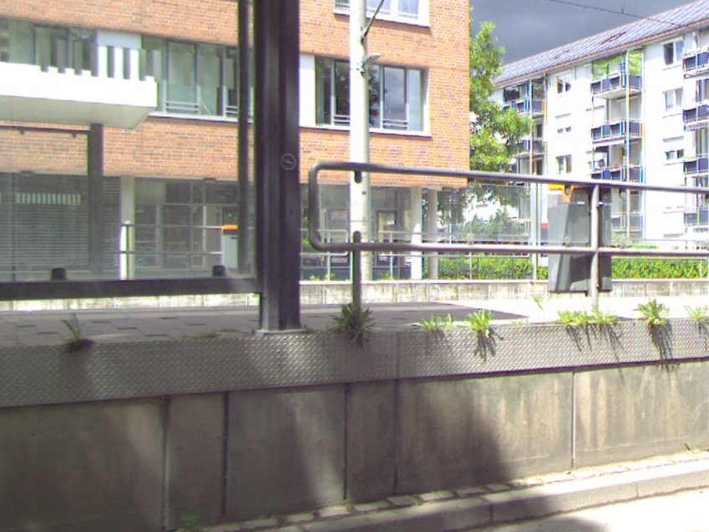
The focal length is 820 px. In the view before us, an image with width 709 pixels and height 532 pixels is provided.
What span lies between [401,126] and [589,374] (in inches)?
710

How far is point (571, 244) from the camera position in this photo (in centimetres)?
511

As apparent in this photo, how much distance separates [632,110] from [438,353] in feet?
159

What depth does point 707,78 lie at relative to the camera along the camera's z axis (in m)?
43.6

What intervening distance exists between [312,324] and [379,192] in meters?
18.8

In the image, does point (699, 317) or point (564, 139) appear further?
point (564, 139)

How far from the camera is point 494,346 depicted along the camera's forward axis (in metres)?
4.81

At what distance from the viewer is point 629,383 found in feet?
16.8

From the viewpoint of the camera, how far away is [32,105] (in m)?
3.97

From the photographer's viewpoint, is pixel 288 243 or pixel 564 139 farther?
pixel 564 139

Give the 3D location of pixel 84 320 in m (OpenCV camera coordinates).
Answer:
(-1.40, 0.27, 4.66)

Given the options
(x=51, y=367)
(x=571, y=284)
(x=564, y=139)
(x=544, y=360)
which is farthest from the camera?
(x=564, y=139)

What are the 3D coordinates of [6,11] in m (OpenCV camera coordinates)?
(-1.52, -1.09, 3.92)

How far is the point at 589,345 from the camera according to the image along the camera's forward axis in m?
5.04

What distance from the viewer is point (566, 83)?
54.6 meters

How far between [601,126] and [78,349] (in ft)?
160

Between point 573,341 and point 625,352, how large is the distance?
41 centimetres

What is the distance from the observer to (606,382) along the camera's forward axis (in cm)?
508

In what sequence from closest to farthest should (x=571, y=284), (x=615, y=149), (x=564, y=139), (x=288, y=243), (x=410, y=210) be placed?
(x=288, y=243)
(x=571, y=284)
(x=410, y=210)
(x=615, y=149)
(x=564, y=139)

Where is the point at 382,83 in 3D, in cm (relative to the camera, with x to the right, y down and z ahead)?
(89, -524, 2476)

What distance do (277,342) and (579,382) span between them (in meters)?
1.93

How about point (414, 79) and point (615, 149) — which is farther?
point (615, 149)

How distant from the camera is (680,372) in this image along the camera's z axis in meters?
5.30
